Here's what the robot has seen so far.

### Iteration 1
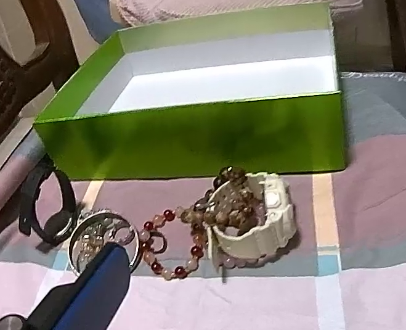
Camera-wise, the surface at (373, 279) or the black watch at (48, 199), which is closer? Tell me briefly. The surface at (373, 279), I think.
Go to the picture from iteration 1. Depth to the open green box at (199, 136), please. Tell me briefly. Approximately 28.9 cm.

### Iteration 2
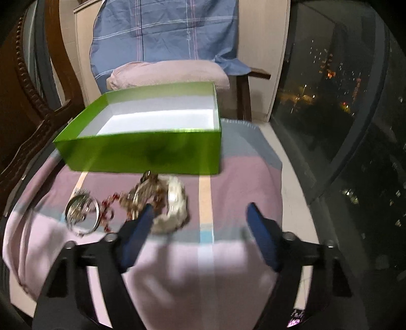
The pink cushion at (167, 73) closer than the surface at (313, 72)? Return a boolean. True
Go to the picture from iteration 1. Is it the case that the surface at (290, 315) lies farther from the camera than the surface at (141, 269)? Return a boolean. False
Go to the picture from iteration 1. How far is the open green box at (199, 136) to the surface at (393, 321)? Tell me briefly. roughly 18.8 cm
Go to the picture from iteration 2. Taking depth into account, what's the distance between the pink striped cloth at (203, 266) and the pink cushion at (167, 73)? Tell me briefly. About 42.1 cm, straight-line.
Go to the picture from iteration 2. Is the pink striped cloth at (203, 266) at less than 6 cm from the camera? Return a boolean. False
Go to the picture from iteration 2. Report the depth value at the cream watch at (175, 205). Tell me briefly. Depth: 14.2 cm.
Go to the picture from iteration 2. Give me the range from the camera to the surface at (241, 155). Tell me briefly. Its depth is about 23.2 cm.
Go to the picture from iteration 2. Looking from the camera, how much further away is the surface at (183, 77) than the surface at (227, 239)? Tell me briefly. 18.3 cm.
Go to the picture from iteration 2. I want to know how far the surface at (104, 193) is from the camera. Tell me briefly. Around 19.0 cm.
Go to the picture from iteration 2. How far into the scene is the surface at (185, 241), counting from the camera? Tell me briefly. Roughly 14.9 cm.
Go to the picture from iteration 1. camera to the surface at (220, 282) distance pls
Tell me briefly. Depth: 24.2 cm.
